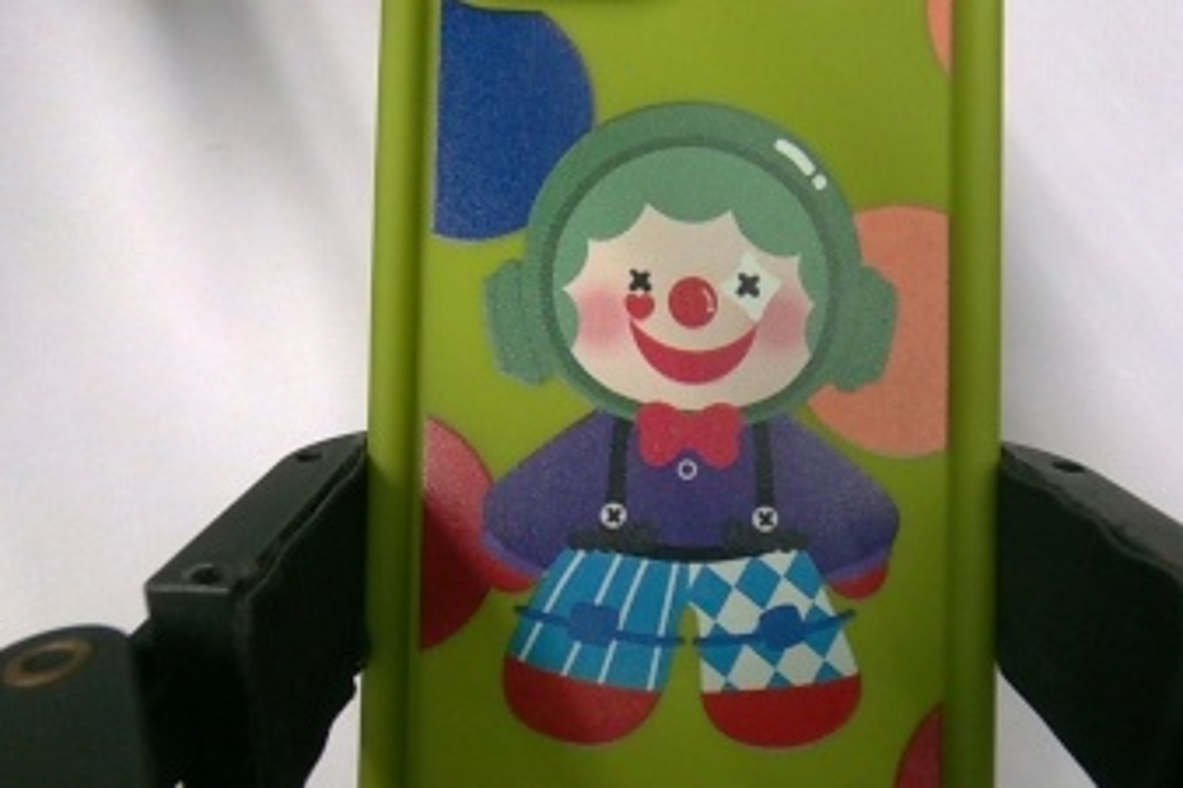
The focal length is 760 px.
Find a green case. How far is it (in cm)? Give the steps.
Location: (684, 439)
Edge pixels: (372, 416), (995, 423)
Size in the image = √((995 − 372)² + (423 − 416)²) = 623 px
Actual size ≈ 6.4 cm
Distance = focal length × actual size ÷ size in the image = 760 × 6.4 ÷ 623 = 7.8 cm
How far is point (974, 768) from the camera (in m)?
0.077
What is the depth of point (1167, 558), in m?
0.060
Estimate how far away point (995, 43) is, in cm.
7.9
